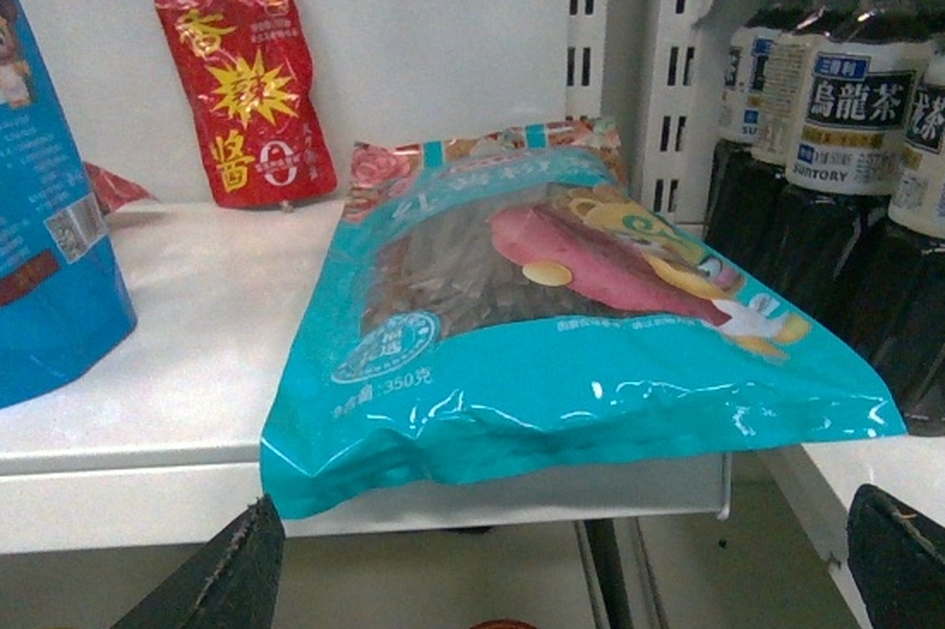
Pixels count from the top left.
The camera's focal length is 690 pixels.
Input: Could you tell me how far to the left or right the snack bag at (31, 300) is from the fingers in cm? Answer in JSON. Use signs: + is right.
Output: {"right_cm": -19.7}
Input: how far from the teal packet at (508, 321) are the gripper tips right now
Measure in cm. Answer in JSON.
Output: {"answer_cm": 15.5}
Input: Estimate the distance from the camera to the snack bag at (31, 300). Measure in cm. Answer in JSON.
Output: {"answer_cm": 27.7}
